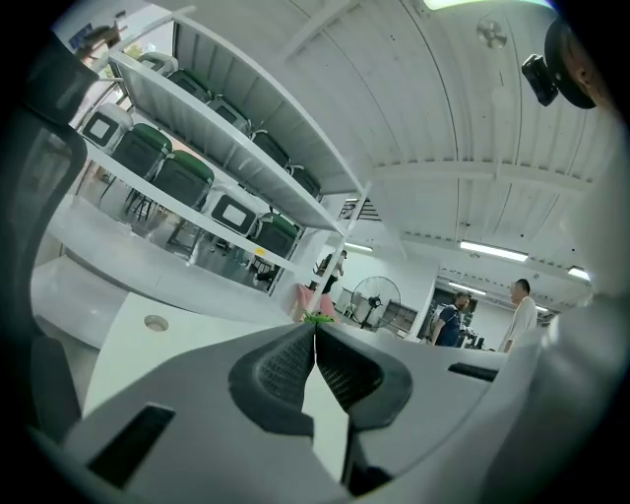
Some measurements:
Of the point at [397, 324] and the point at [403, 258], the camera is closer to the point at [397, 324].
The camera depth at the point at [267, 244] is 95 centimetres.
Of the point at [423, 224] and the point at [355, 166], the more distant from the viewpoint is the point at [423, 224].
The distance from the point at [267, 244] to the point at [271, 302] is 69 centimetres.
Looking at the point at [380, 174] and the point at [271, 302], the camera sits closer to the point at [271, 302].
The 3D distance between the point at [380, 174] and the point at [403, 258] comes to 321 centimetres.
